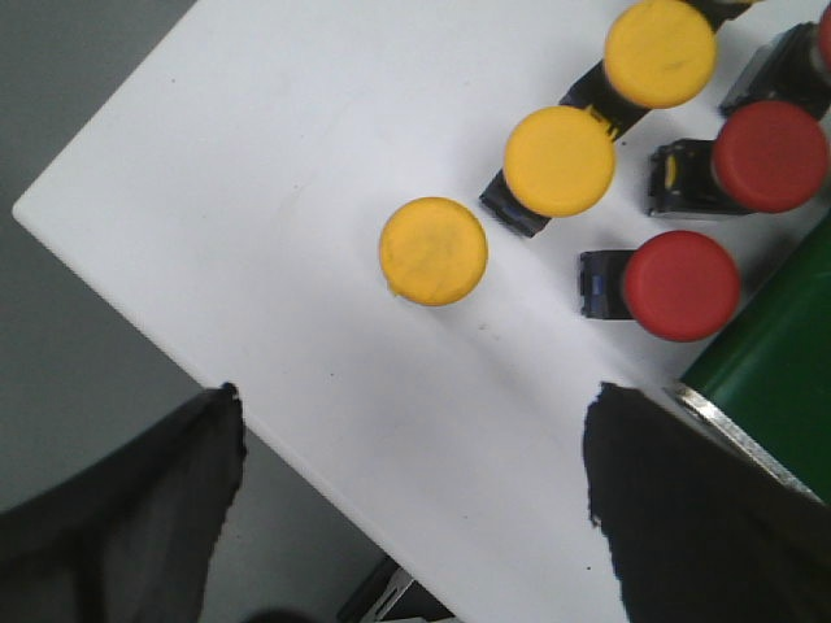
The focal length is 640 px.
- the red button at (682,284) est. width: 0.038 metres
